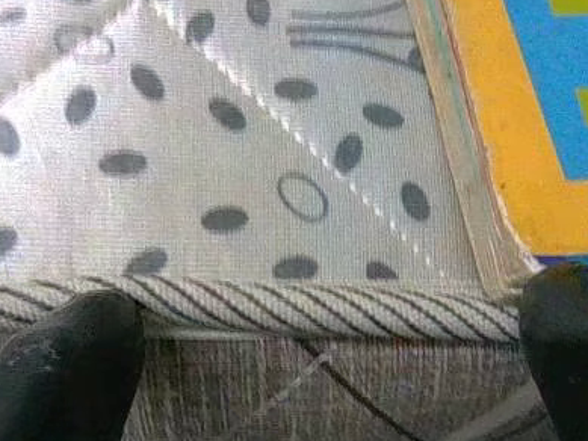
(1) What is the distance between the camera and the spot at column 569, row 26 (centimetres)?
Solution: approx. 12.5 cm
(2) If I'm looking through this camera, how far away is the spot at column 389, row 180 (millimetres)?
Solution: approx. 113 mm
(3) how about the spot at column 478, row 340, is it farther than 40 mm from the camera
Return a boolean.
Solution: true
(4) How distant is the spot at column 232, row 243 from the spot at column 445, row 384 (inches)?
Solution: approx. 1.8 in
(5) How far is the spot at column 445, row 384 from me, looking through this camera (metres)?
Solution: approx. 0.107 m
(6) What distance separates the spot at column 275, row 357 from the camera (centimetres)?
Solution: approx. 10.3 cm
